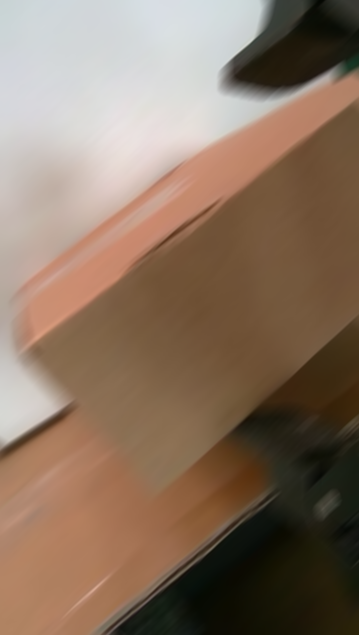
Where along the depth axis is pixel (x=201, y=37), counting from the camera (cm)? Depth: 35 cm.
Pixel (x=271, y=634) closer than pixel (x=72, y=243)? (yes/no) no
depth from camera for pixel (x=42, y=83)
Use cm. Pixel (x=42, y=83) sits about 31 cm away.
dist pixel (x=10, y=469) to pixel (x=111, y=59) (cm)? 27 cm
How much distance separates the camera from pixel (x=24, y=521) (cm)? I'd say 24 cm.
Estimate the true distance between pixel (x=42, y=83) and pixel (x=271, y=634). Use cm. Somewhere around 47 cm.
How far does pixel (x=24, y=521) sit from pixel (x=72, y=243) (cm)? I'd say 17 cm.
